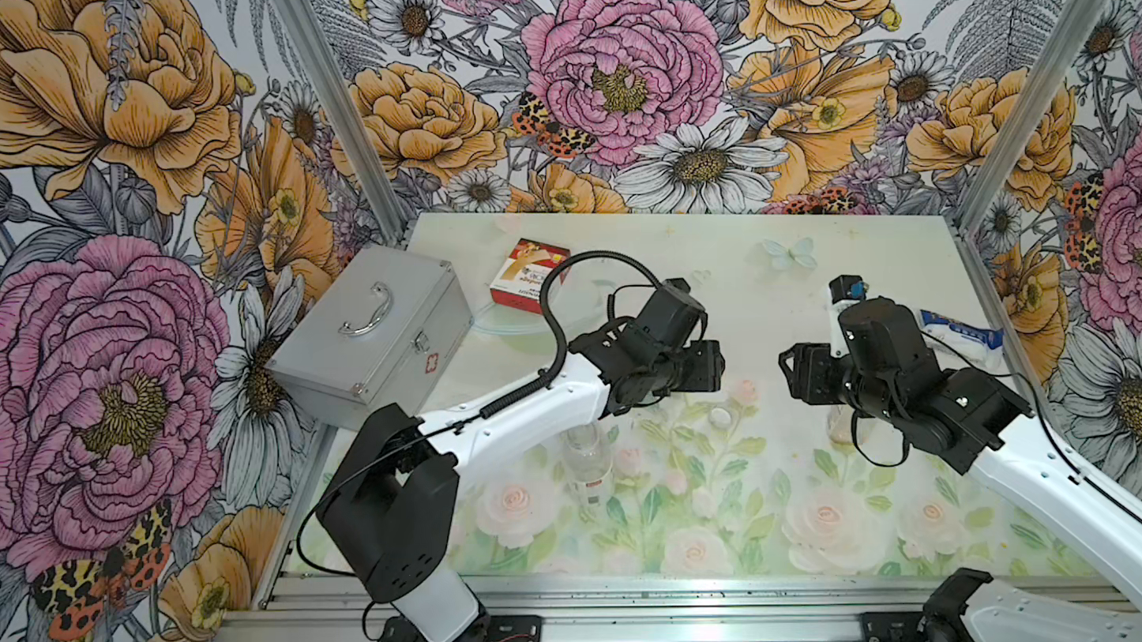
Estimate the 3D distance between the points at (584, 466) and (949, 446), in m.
0.440
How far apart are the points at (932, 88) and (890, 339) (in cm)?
68.1
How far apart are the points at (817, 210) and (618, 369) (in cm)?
80.9
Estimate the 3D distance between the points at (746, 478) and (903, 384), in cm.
41.1
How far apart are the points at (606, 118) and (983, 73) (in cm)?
65.5
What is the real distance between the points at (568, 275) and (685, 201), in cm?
29.3
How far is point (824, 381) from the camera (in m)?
0.678
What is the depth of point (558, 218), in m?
1.265
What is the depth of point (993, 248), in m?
1.203
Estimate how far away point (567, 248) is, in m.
1.147
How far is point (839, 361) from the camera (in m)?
0.671
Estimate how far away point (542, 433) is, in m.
0.540
